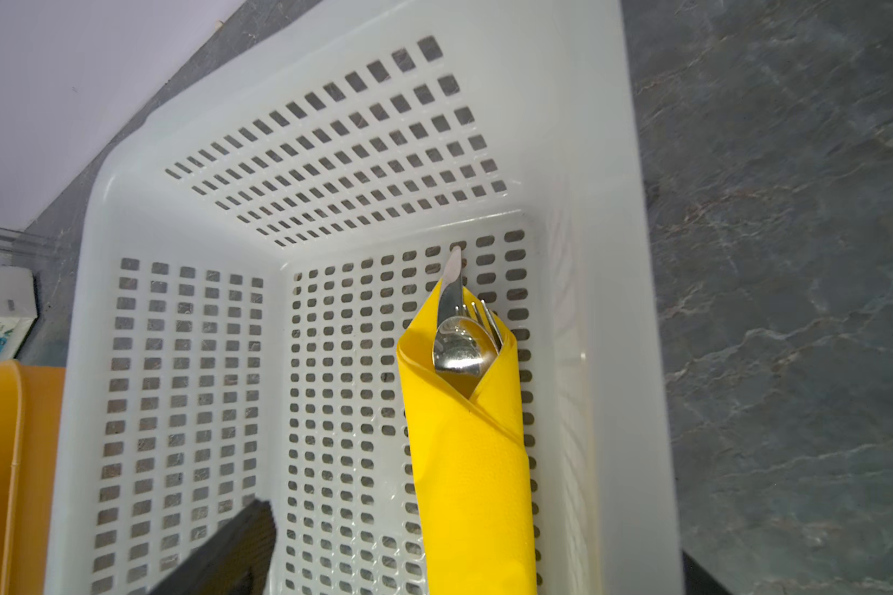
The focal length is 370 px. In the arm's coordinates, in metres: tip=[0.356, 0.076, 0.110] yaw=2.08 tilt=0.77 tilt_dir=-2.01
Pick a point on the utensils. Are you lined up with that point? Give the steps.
Utensils: pixel (454, 337)
Where the gripper would land if lowered straight down: (513, 461)
Offset right in the image ~ -0.029 m
Offset up in the image ~ 0.051 m
Image right, in the arm's axes = (cos(yaw), sin(yaw)) = (cos(2.08), sin(2.08)) = (-0.487, 0.873)
Image up, in the arm's axes = (-sin(yaw), cos(yaw)) = (-0.873, -0.487)
Move = offset right * image right + offset up * image up = -0.029 * (-0.487, 0.873) + 0.051 * (-0.873, -0.487) = (-0.030, -0.050) m
Goal = tip + move = (0.356, 0.076) + (-0.030, -0.050) = (0.326, 0.026) m
Length of the move = sqrt((-0.030)**2 + (-0.050)**2) = 0.058 m
Lined up (within 0.02 m)? 0.058 >= 0.02, so no
